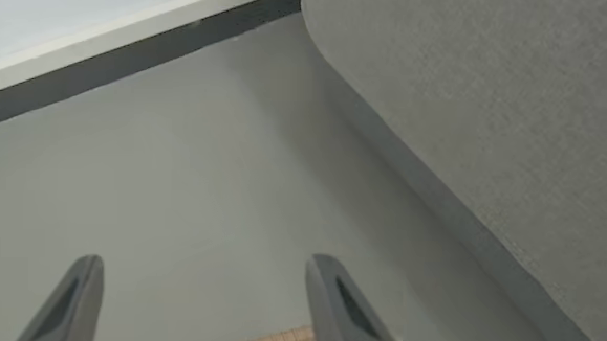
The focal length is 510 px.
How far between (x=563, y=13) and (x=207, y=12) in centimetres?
38.3

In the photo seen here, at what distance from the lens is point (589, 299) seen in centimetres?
33.9

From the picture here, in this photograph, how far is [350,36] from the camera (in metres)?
0.411

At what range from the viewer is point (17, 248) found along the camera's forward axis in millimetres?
406

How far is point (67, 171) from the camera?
461 millimetres

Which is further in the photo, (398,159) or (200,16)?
(200,16)

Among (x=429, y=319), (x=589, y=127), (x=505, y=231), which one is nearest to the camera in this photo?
(x=589, y=127)

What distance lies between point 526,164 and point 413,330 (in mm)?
193

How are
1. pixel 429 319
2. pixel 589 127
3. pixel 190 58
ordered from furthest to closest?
pixel 190 58
pixel 429 319
pixel 589 127

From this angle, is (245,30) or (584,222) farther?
(245,30)

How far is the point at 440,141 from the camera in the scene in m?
0.383

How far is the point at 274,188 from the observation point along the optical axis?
1.677ft

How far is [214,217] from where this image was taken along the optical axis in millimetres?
479

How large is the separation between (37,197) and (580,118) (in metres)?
0.414

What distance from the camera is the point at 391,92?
40.0 centimetres

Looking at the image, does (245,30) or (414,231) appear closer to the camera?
(414,231)

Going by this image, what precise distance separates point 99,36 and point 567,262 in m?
0.451

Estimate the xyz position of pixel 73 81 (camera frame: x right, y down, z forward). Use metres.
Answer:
(-0.237, -0.096, 0.515)

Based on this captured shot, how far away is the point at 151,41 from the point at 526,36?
39.0 centimetres

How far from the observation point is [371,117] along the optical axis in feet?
1.470

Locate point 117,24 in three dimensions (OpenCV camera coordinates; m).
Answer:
(-0.192, -0.154, 0.532)

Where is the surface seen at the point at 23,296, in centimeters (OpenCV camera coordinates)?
(-23.4, 10.4, 38.5)

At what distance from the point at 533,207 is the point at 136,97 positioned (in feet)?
1.236
